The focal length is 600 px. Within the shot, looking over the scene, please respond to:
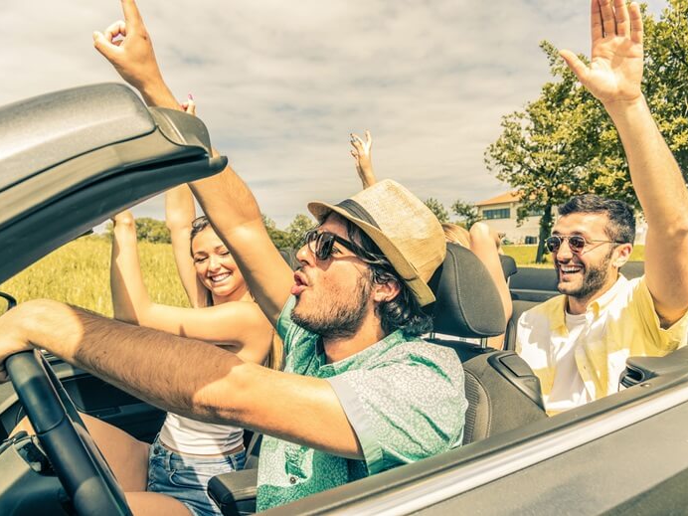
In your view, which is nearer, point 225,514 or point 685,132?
point 225,514

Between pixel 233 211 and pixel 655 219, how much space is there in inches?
58.9

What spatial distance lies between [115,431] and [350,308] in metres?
1.03

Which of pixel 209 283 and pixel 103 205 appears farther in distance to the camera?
pixel 209 283

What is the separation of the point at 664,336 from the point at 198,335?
1820 millimetres

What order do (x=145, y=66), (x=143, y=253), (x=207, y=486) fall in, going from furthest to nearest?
(x=143, y=253)
(x=207, y=486)
(x=145, y=66)

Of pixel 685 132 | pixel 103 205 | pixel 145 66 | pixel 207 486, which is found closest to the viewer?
pixel 103 205

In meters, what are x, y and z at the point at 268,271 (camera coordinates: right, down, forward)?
(-0.28, 0.05, 2.28)

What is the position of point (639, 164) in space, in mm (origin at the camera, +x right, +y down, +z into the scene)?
(1018, -321, 2053)

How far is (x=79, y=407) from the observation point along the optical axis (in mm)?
2963

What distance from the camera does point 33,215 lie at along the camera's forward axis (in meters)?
0.71

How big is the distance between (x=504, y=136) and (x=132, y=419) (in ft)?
109

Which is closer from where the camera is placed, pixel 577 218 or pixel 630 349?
pixel 630 349

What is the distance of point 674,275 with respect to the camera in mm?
2220

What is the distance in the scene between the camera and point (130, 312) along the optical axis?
8.00 feet

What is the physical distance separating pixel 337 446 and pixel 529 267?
13.0 feet

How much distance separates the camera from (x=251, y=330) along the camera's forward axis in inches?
99.1

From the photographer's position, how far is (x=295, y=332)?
217 centimetres

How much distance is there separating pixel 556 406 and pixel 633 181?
0.97 metres

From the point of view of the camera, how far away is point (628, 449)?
1.28 m

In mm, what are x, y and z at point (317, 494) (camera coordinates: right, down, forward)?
(-46, 412, 1048)

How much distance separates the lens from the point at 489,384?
6.17 ft

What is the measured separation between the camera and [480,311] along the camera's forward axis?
6.30ft
